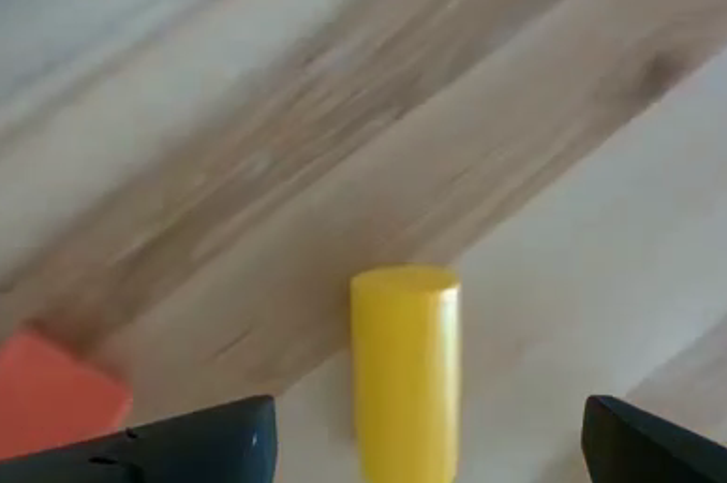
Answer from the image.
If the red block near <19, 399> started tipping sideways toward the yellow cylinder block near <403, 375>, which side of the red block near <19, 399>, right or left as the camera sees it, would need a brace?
right
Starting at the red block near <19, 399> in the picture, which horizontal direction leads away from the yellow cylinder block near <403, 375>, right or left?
left
